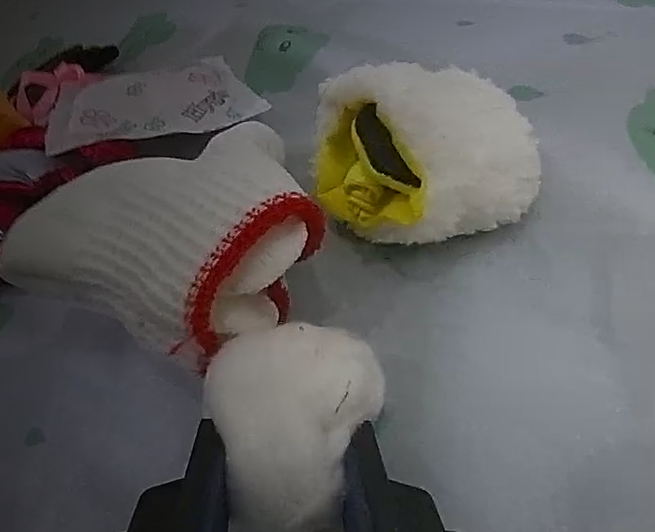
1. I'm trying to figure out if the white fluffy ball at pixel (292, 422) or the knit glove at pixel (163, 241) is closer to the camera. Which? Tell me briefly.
The white fluffy ball is in front.
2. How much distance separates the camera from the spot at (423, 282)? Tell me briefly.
17 centimetres from the camera.
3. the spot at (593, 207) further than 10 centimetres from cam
yes
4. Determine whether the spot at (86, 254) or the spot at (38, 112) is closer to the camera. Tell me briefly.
Pretty sure it's the spot at (86, 254).
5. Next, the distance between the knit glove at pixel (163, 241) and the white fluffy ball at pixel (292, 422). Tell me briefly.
It's about 6 centimetres.
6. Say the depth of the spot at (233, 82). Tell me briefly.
Maybe 24 centimetres.
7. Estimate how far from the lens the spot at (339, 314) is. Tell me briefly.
Approximately 17 centimetres.
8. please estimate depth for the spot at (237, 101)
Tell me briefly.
22 centimetres.
